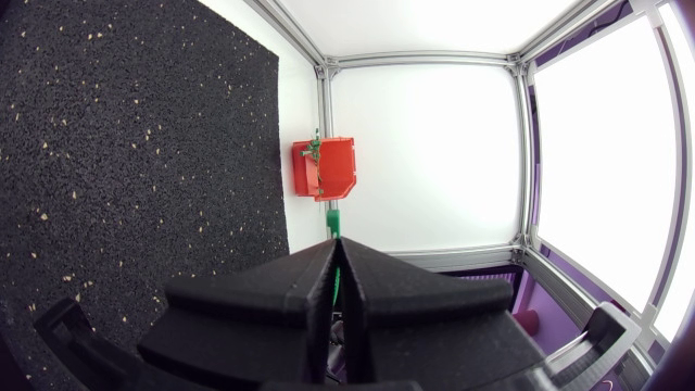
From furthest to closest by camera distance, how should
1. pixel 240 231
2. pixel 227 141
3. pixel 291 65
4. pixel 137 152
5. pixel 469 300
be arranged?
pixel 291 65
pixel 240 231
pixel 227 141
pixel 137 152
pixel 469 300

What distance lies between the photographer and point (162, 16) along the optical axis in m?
0.179

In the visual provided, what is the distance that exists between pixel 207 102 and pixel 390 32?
0.576m

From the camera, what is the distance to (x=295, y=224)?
1.974 ft

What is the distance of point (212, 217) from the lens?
28.9cm

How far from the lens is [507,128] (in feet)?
2.414

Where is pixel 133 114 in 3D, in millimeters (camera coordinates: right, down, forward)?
(-194, -59, 169)

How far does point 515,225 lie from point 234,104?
99.3 centimetres

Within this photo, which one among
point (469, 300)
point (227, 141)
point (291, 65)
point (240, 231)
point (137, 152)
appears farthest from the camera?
point (291, 65)

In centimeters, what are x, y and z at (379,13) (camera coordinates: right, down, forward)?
(10.7, -41.4, 52.0)

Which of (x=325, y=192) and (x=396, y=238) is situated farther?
(x=396, y=238)

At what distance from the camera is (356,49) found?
755 millimetres

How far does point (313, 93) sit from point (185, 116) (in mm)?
591

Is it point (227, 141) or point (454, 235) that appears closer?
point (227, 141)

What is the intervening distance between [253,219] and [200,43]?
0.286m

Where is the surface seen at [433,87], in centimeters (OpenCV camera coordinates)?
(34.1, -31.6, 78.3)

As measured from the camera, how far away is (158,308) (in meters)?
0.176

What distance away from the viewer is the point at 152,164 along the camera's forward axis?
197mm

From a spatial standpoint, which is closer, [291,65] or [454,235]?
[291,65]

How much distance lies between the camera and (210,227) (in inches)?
11.16

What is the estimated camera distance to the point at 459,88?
0.762 metres

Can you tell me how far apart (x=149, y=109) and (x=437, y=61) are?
33.18 inches

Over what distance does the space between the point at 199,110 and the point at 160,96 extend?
0.067m
